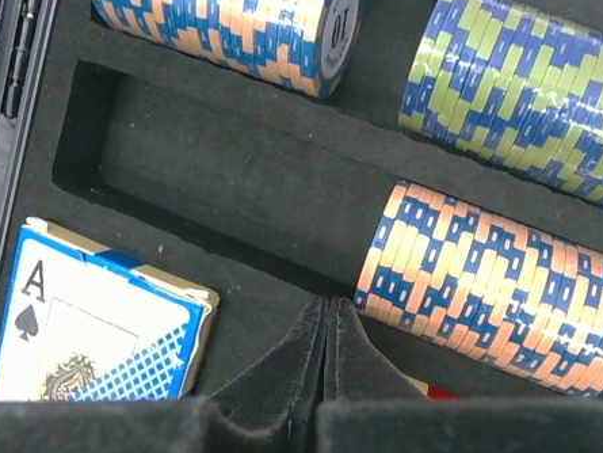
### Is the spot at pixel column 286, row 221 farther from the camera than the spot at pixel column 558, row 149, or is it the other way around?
The spot at pixel column 286, row 221.

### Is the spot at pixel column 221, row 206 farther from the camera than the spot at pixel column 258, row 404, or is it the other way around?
The spot at pixel column 221, row 206.

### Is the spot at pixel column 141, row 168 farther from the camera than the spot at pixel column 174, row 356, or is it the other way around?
The spot at pixel column 141, row 168.

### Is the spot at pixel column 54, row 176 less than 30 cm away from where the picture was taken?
Yes.

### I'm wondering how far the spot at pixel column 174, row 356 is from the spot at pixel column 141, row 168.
6.8 cm.

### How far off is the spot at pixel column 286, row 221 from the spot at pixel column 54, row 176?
7.5 cm.

